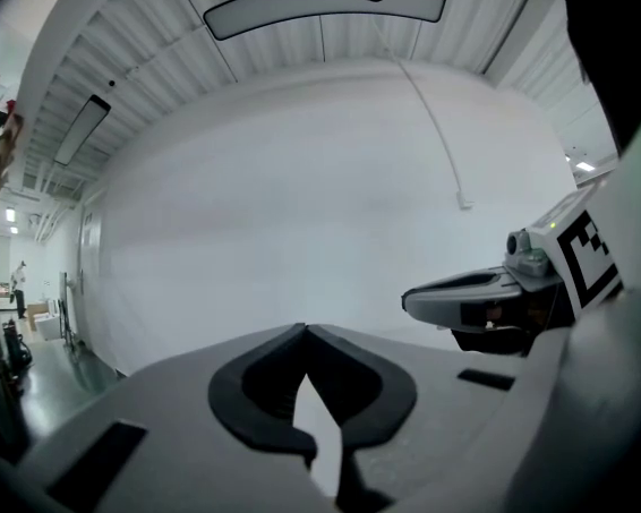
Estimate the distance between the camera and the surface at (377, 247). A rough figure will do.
834 millimetres.
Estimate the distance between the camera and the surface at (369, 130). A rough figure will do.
859 millimetres.
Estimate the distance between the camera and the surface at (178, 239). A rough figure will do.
949 millimetres.
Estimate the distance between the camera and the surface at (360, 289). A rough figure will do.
833 millimetres.
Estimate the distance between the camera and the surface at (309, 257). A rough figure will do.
864 millimetres.
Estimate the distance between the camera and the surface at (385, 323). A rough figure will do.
812 millimetres.
